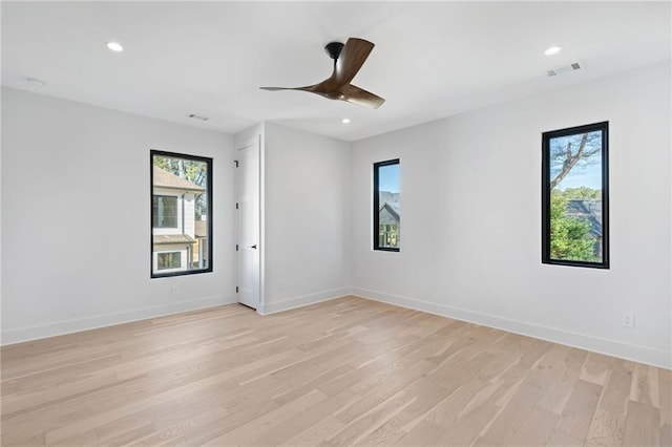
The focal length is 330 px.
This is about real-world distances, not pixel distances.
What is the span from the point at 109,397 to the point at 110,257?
84.4 inches

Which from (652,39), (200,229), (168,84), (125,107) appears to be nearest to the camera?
(652,39)

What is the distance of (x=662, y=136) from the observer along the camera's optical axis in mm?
2891

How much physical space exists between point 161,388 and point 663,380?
12.9ft

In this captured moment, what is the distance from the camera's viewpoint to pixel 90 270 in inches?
153

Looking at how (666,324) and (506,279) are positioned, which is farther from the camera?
(506,279)

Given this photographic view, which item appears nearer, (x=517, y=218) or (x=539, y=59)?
(x=539, y=59)

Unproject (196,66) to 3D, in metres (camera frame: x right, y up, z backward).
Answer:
(-1.24, 1.40, -2.95)

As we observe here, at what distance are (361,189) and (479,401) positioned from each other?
3.79m

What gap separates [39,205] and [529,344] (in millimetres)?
5399

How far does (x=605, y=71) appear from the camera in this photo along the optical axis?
10.1 feet

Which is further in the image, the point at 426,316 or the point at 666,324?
the point at 426,316

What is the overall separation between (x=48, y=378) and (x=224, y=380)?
56.8 inches

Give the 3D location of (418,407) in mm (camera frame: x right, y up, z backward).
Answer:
(569, -1272, -2281)

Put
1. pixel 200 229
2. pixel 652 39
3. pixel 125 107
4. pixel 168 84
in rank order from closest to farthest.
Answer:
1. pixel 652 39
2. pixel 168 84
3. pixel 125 107
4. pixel 200 229

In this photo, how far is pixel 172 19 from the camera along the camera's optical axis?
7.43 feet

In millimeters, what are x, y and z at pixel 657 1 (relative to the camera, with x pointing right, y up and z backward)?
(2052, 1416, -2107)

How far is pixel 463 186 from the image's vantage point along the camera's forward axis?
13.9ft

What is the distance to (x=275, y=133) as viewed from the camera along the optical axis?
471 cm

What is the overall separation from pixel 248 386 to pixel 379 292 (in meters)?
3.06

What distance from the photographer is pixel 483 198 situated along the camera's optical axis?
4.05m

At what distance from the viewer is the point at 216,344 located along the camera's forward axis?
3.43 metres

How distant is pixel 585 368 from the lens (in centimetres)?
285
